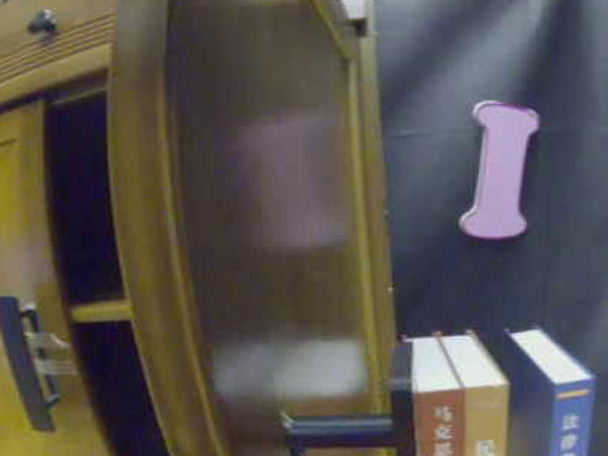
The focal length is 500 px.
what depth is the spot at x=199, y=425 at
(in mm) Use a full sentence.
Relative to the camera, the spot at x=199, y=425 sits at a depth of 120 millimetres.
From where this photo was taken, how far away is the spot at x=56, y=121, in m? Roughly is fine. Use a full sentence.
The distance from the camera to the spot at x=56, y=121 is 0.40 metres.
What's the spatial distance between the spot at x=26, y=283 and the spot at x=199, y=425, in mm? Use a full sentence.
From the spot at x=26, y=283 to the spot at x=199, y=425 it is 352 millimetres.
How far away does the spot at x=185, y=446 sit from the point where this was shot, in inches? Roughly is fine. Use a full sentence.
The spot at x=185, y=446 has a depth from the camera of 5 inches.
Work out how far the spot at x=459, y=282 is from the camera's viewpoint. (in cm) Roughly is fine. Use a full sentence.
The distance between the lens and the spot at x=459, y=282 is 94 centimetres.
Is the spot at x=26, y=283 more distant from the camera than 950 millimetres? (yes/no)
No.
